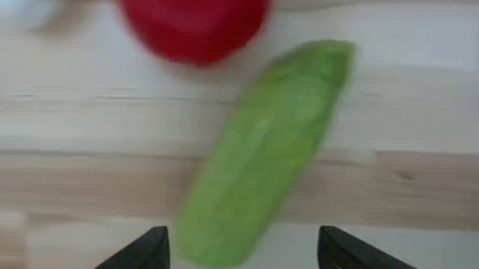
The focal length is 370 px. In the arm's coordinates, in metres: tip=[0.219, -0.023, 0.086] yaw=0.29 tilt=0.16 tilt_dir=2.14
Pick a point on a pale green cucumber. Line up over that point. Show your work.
Pale green cucumber: at (265, 187)
Going straight down, the gripper lands at: (239, 196)
Offset right in the image ≈ 0.011 m
Offset up in the image ≈ 0.005 m
Image right, in the arm's axes = (cos(yaw), sin(yaw)) = (cos(0.29), sin(0.29)) = (0.958, 0.286)
Image up, in the arm's axes = (-sin(yaw), cos(yaw)) = (-0.286, 0.958)
Move = offset right × image right + offset up × image up = 0.011 × (0.958, 0.286) + 0.005 × (-0.286, 0.958) = (0.009, 0.008) m
Goal = tip + move = (0.219, -0.023) + (0.009, 0.008) = (0.228, -0.015) m
Length of the move = √(0.009² + 0.008²) = 0.012 m
Already lined up (within 0.02 m)? 0.012 < 0.02, so yes
